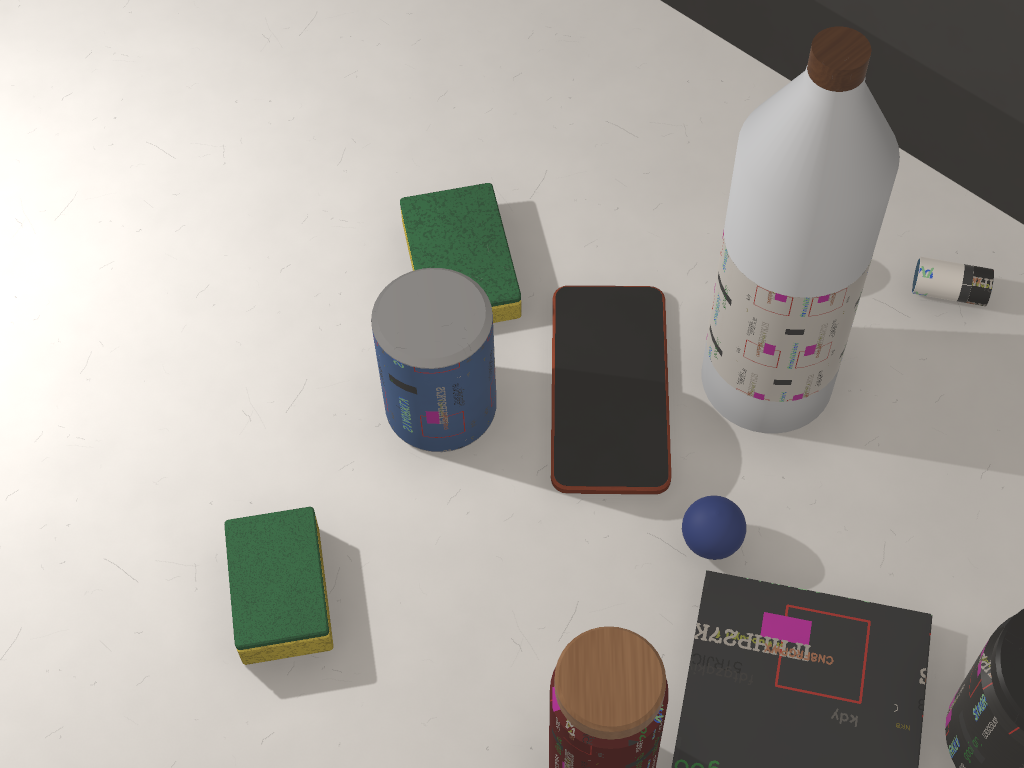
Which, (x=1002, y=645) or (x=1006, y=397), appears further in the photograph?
(x=1006, y=397)

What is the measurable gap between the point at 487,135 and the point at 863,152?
408 millimetres

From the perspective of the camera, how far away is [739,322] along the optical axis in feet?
3.136

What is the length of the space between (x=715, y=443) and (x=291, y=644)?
11.94 inches

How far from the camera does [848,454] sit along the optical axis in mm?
1032

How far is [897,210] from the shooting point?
44.76 inches

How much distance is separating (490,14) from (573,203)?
19.9cm

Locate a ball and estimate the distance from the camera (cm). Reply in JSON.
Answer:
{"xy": [714, 527], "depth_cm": 96.3}

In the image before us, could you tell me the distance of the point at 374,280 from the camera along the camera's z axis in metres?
1.111

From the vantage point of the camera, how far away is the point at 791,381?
986 mm

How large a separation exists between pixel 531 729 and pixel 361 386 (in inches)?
10.43

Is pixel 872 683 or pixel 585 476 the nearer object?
pixel 872 683

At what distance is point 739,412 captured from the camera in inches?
40.59

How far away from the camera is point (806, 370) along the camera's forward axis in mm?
978

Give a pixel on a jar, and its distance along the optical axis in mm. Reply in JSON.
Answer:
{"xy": [607, 702], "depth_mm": 790}

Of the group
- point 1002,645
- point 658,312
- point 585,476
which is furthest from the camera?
point 658,312

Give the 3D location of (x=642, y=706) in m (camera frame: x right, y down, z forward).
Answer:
(0.065, 0.160, 0.789)

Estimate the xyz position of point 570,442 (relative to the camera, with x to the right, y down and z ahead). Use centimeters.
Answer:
(3.8, 3.8, 103.0)

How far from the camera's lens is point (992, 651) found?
85.4cm
